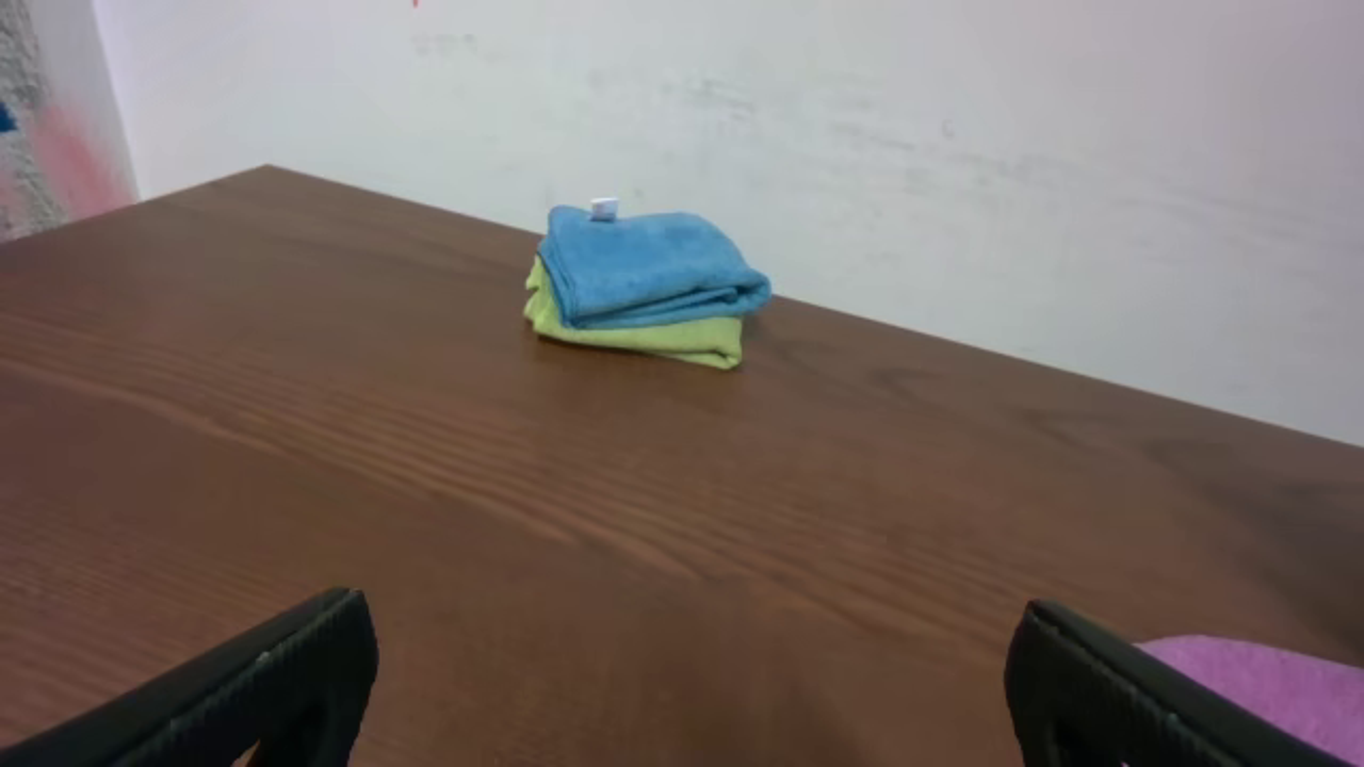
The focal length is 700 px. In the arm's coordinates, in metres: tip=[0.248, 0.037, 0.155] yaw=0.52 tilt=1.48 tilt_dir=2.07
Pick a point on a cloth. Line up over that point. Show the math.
Cloth: pixel (1279, 687)
Spot straight below the gripper: below the picture
Offset right in the picture ~ 0.318 m
Offset up in the picture ~ 0.141 m
Picture right, in the arm's axes = (cos(yaw), sin(yaw)) = (cos(0.52), sin(0.52)) = (0.868, 0.497)
Picture up, in the arm's axes = (-sin(yaw), cos(yaw)) = (-0.497, 0.868)
Move = offset right * picture right + offset up * picture up = 0.318 * (0.868, 0.497) + 0.141 * (-0.497, 0.868) = (0.206, 0.280) m
Goal = tip + move = (0.248, 0.037) + (0.206, 0.280) = (0.454, 0.317) m
Distance to move = sqrt(0.206**2 + 0.280**2) = 0.348 m
Lined up already (within 0.02 m)? 0.348 >= 0.02, so no
